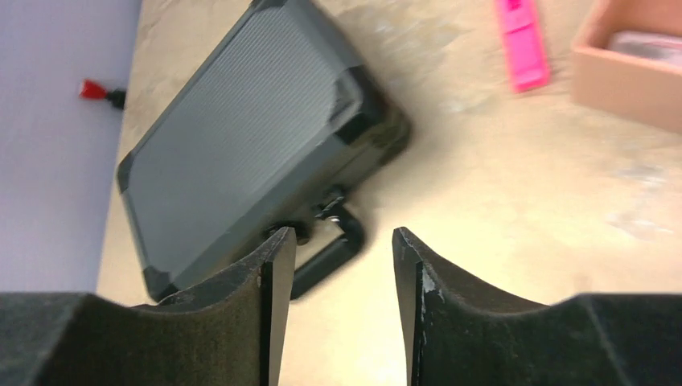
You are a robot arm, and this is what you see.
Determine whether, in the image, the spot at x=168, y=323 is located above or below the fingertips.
In the image, the spot at x=168, y=323 is below the fingertips.
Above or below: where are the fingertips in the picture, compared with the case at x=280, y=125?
In the picture, the fingertips are below the case at x=280, y=125.
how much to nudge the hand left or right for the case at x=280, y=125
Something like 59mm to the left.
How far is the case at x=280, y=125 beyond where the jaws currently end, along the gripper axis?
169mm in the pointing direction.
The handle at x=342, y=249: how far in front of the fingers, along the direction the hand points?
Close to 100mm.
